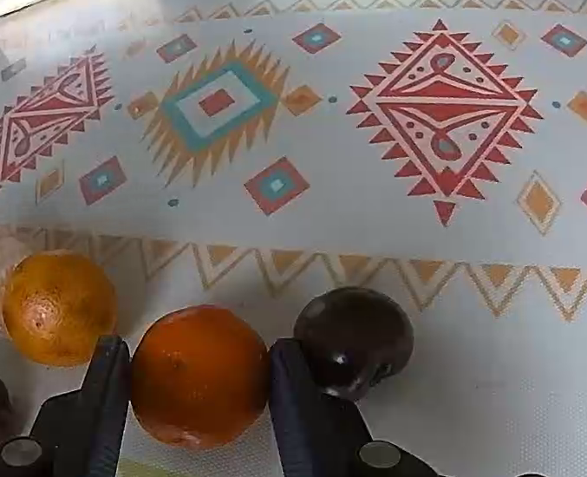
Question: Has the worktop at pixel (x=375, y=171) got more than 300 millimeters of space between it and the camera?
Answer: No.

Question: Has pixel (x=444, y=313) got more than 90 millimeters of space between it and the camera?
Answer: Yes.

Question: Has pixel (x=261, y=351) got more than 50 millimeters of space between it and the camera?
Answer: Yes.

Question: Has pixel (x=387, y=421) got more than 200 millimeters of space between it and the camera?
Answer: No.

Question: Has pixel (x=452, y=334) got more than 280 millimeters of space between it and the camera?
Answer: No.

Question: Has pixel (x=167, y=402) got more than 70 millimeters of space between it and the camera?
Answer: Yes.

